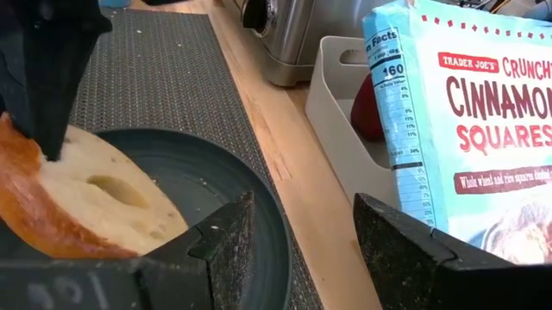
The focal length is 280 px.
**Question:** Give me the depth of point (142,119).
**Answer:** 26.3 cm

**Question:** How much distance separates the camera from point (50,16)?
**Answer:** 11.2 cm

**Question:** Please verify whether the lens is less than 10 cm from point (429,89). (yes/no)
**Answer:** No

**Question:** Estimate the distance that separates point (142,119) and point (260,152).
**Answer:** 11.7 cm

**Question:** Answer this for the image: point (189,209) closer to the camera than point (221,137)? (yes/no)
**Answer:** Yes

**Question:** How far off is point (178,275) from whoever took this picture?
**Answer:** 5.0 cm

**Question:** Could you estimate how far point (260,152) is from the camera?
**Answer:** 26.6 cm

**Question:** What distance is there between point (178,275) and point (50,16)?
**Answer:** 12.5 cm

